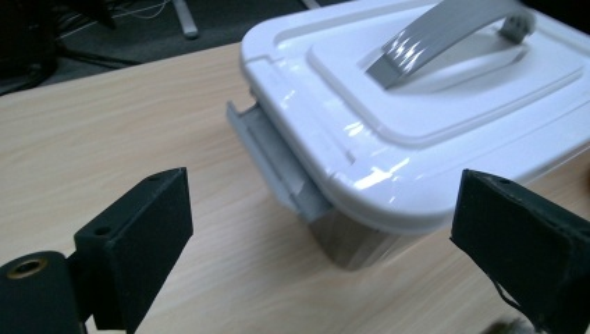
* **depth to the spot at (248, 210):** 26.7cm
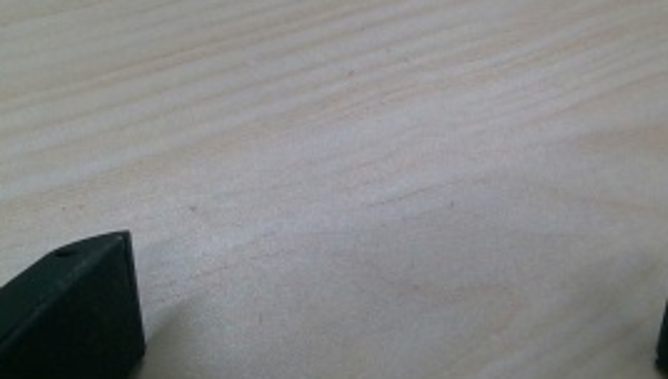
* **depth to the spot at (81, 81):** 13.2cm
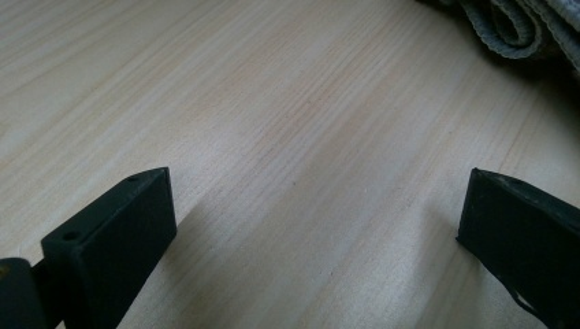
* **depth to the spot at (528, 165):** 11.0cm
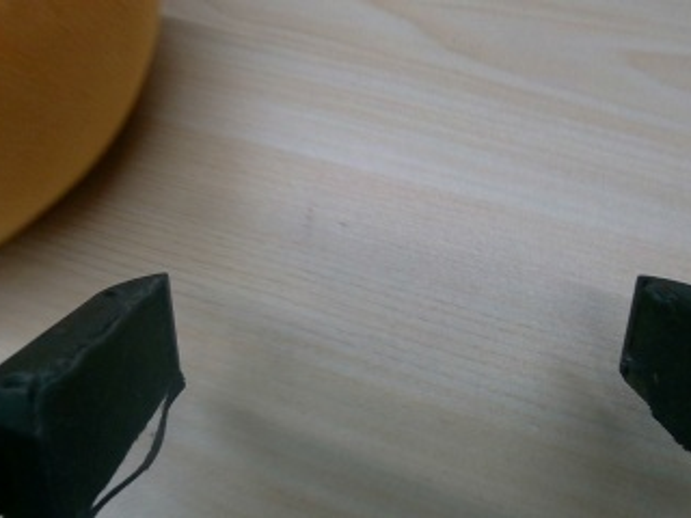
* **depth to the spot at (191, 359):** 11.2cm
